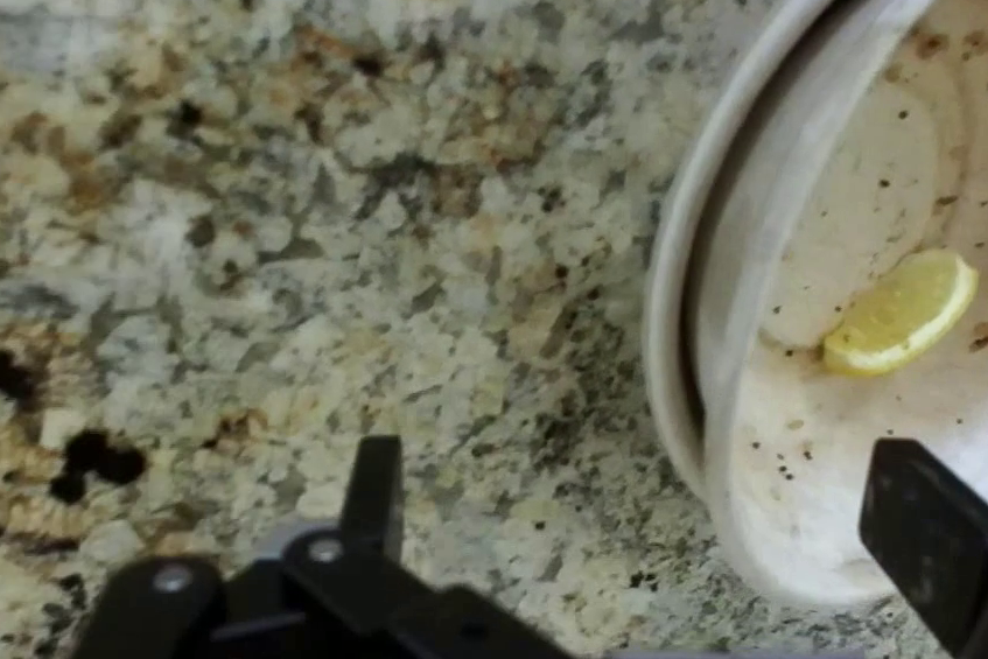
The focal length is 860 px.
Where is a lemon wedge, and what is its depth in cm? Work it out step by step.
Location: (903, 314)
Edge pixels: (872, 284), (927, 349)
Size in the image = √((927 - 872)² + (349 - 284)²) = 85 px
True size ≈ 2.9 cm
Depth = focal length · true size / size in the image = 860 · 2.9 / 85 = 29.3 cm
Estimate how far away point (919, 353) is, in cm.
29.7
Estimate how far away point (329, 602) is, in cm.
10.5
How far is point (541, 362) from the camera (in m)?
0.280
